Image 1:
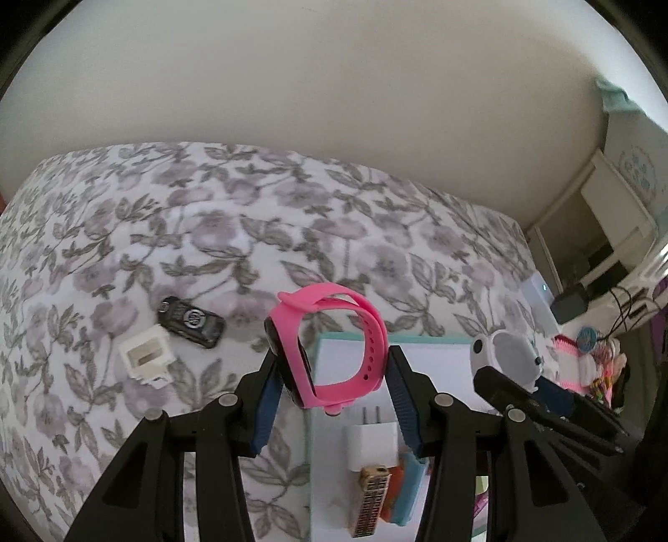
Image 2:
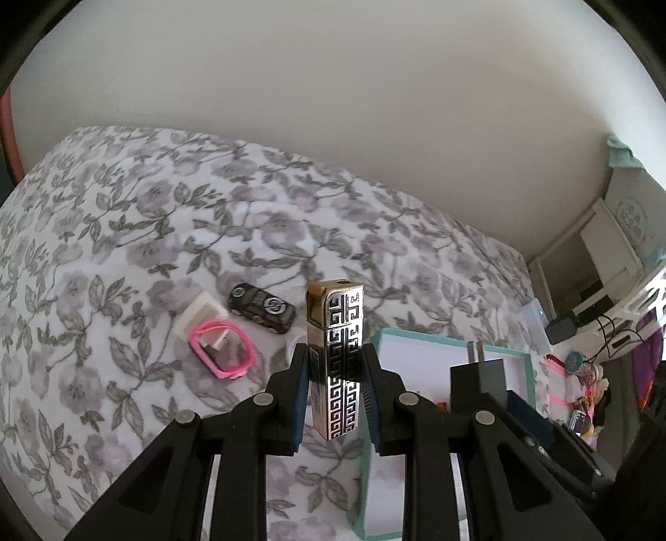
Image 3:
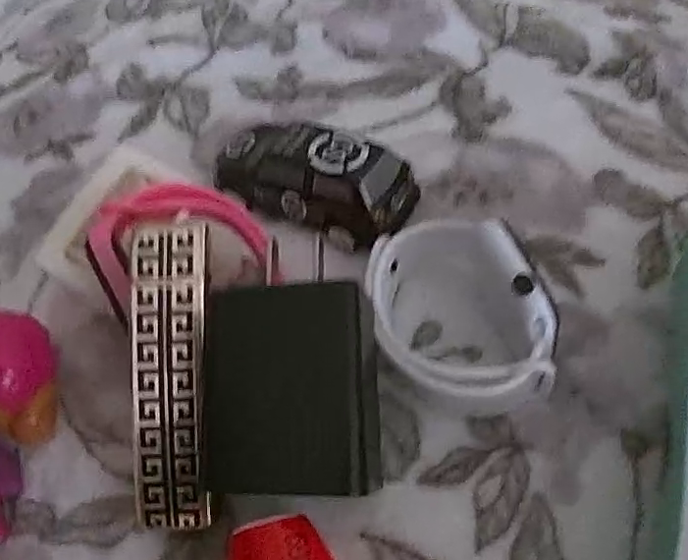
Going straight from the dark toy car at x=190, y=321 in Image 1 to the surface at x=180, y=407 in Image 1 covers 0.08 metres.
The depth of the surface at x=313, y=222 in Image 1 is 0.31 metres.
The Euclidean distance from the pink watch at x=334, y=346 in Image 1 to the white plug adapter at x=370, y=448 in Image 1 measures 0.10 metres.
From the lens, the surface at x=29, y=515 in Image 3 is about 0.16 metres away.
